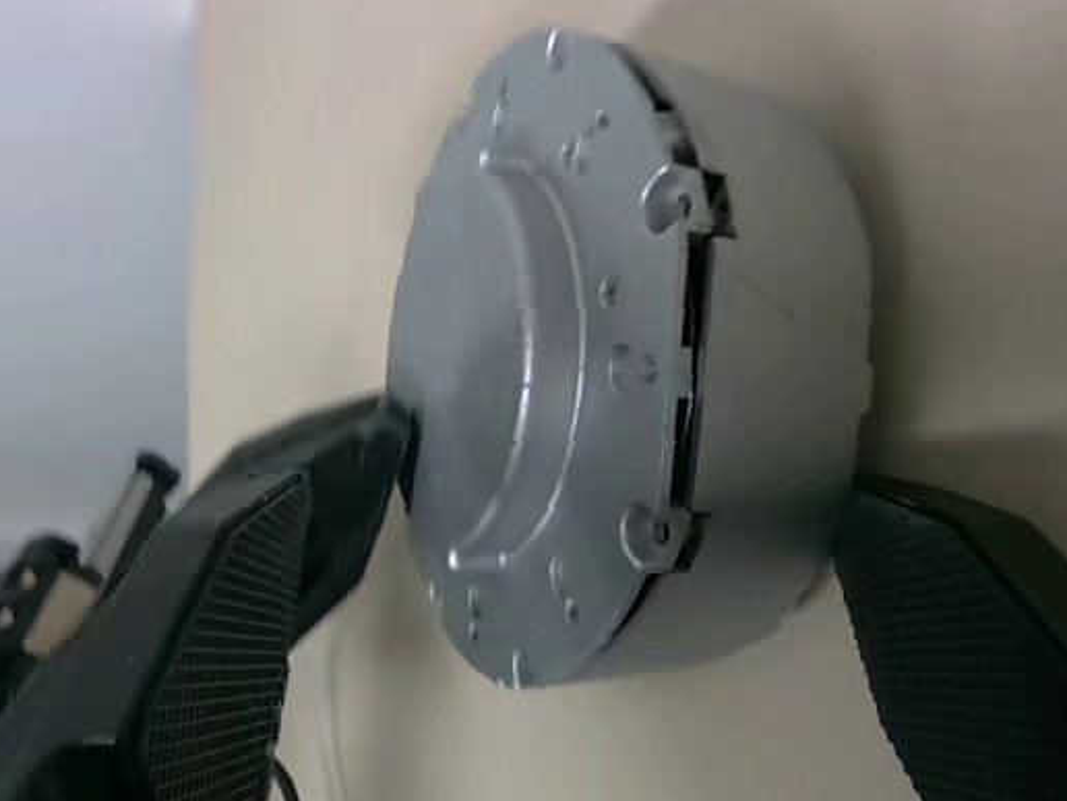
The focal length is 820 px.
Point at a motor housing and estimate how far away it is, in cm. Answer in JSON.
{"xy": [770, 408], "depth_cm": 7.9}
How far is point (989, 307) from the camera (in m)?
0.086
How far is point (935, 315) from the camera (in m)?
0.092
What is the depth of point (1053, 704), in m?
0.062
